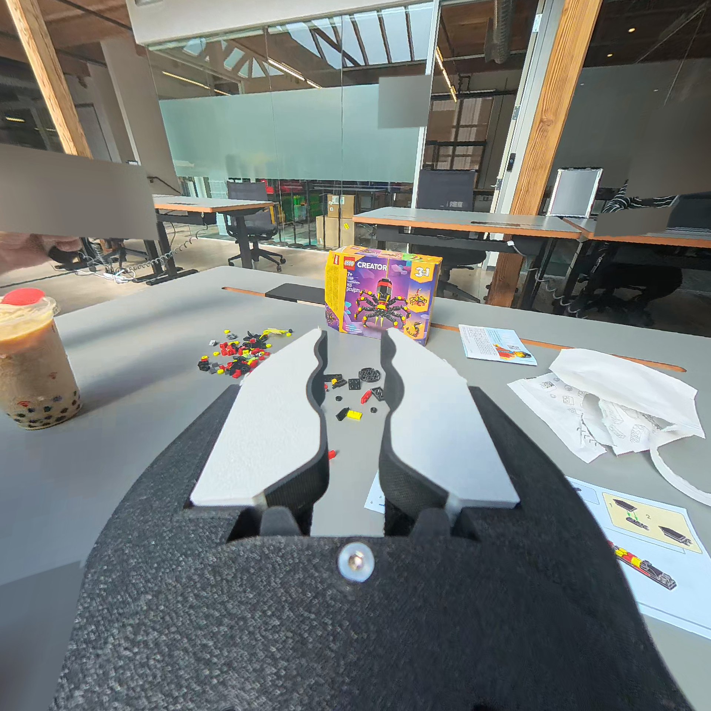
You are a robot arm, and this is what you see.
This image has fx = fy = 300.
Q: Estimate the real-world distance between the spot at (47, 549) and the spot at (667, 40). (in cm)
A: 448
Q: Depth reading at the spot at (278, 355)? (in cm)
A: 11
Q: For this image, determine the depth of the spot at (667, 40). (in cm)
A: 244
Q: What's the distance to the spot at (357, 5) from the camera position? (in cm)
A: 295
Q: How far into the scene is the spot at (530, 288), counting from the camera? (in cm)
A: 194
Q: Camera distance of the spot at (47, 549)? (in cm)
A: 22
Q: Can you tell how far the spot at (450, 237) is from the camera? (in cm)
A: 173
